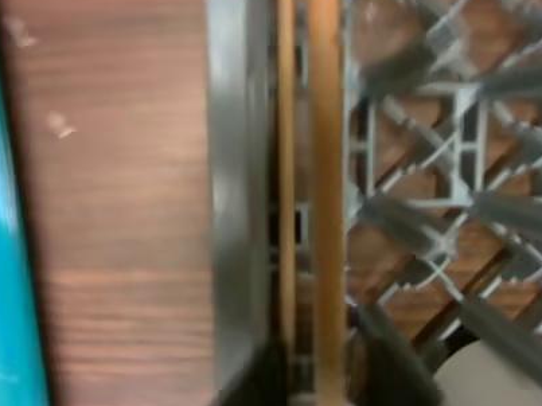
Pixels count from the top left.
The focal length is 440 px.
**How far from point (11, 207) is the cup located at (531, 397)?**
That's roughly 21.6 cm.

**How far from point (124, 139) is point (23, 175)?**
That's roughly 4.6 cm.

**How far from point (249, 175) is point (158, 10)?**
That's roughly 12.9 cm.

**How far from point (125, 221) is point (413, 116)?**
That's roughly 14.2 cm.

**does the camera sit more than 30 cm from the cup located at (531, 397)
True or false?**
false

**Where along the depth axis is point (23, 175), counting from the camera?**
Close to 20.7 cm.

